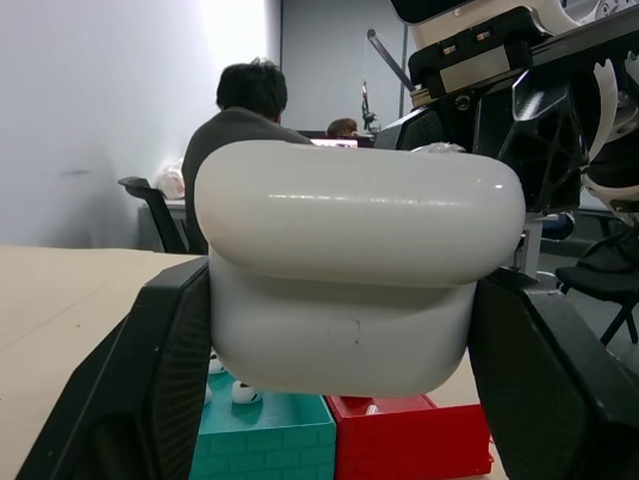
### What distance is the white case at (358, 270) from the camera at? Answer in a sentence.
The depth of the white case at (358, 270) is 7.6 centimeters.

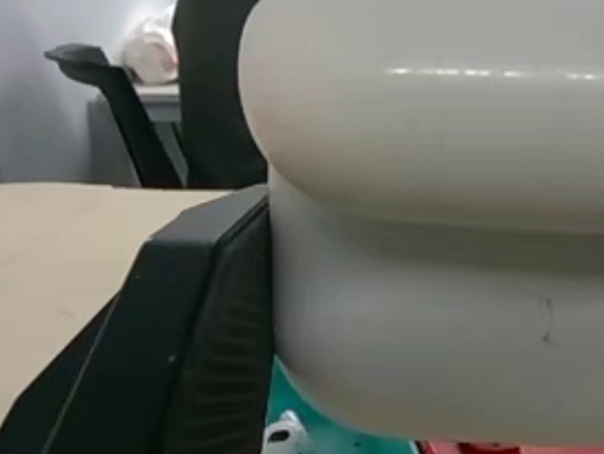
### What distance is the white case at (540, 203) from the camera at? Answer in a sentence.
The depth of the white case at (540, 203) is 7.4 centimeters.

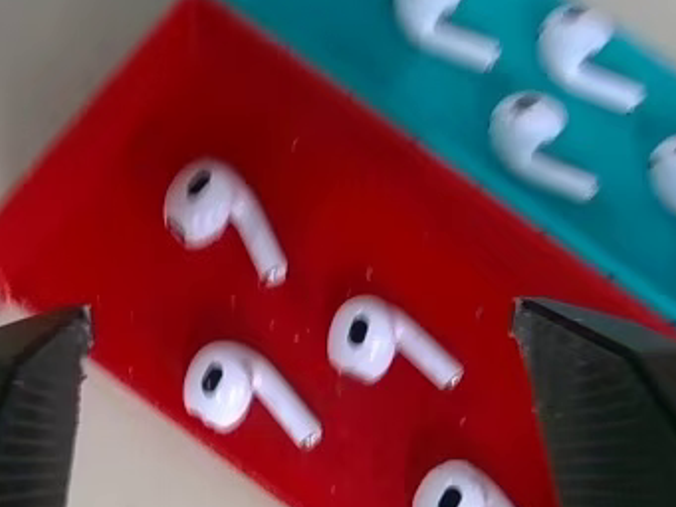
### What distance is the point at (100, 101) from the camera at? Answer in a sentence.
The depth of the point at (100, 101) is 16.6 centimeters.

